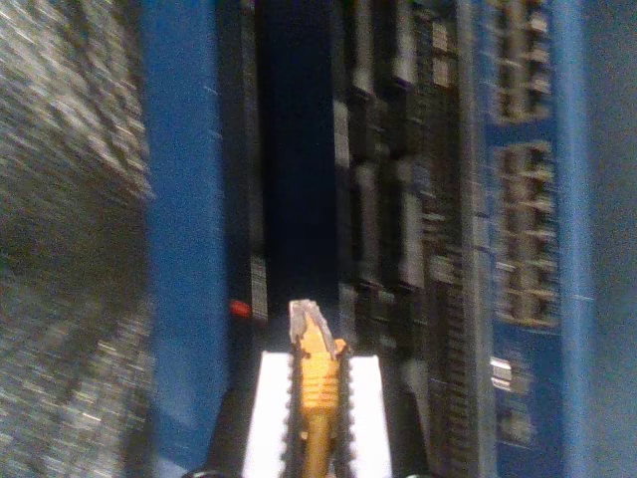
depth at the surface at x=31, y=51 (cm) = 33
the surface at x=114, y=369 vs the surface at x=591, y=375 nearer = surface at x=591, y=375
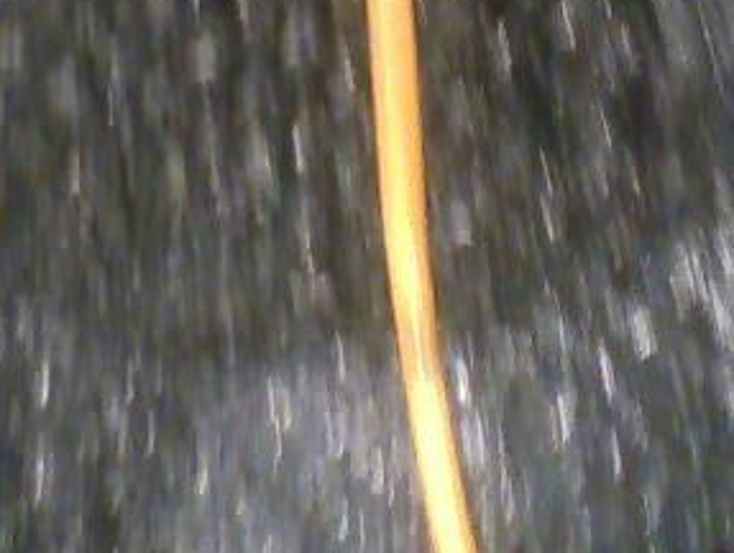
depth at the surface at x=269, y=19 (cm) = 21
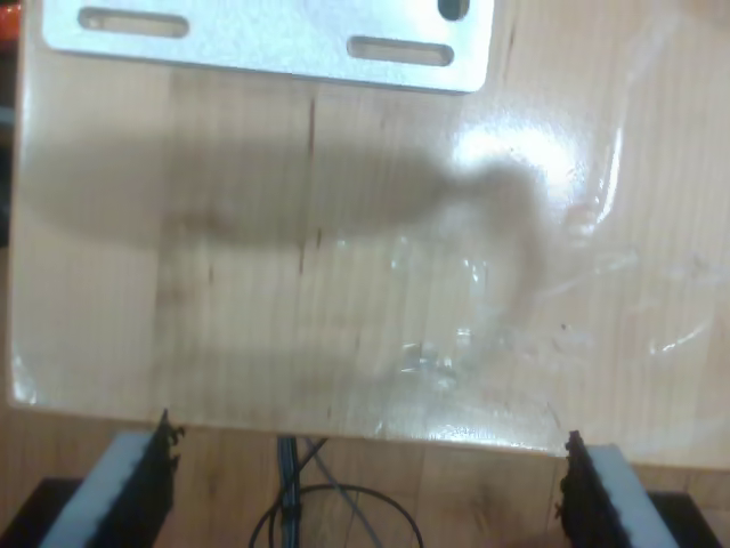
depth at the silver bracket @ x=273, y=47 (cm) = 21
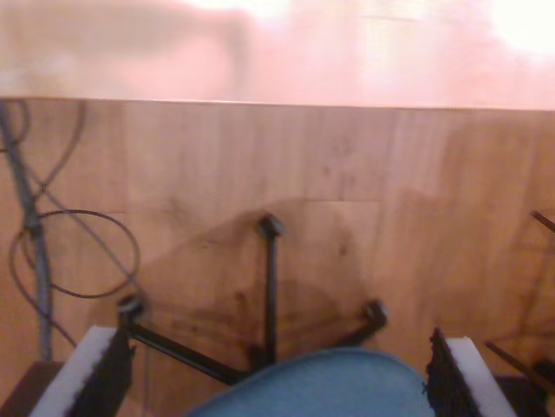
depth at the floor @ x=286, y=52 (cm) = 32
